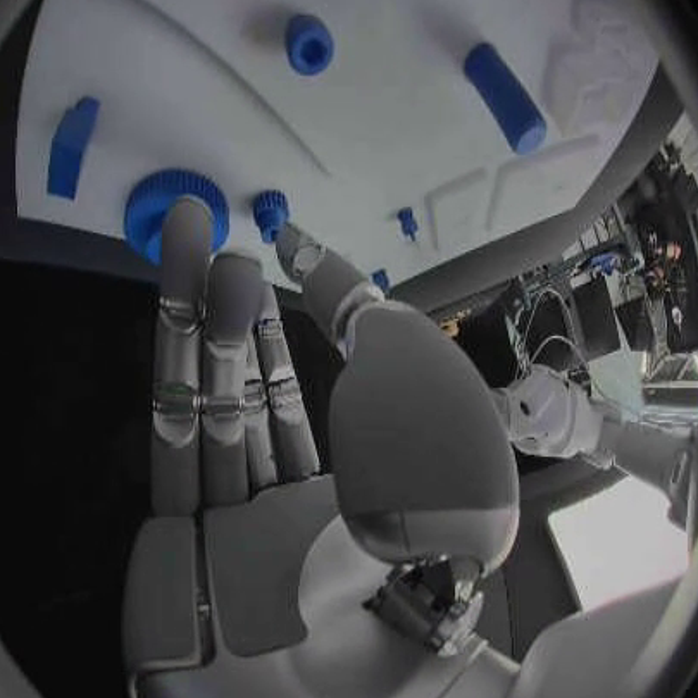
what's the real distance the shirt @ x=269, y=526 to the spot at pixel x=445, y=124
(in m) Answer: I can't tell, because I don't see any shirt.
Find a blue toothed wheel and give the pixel. Answer: x=149, y=212
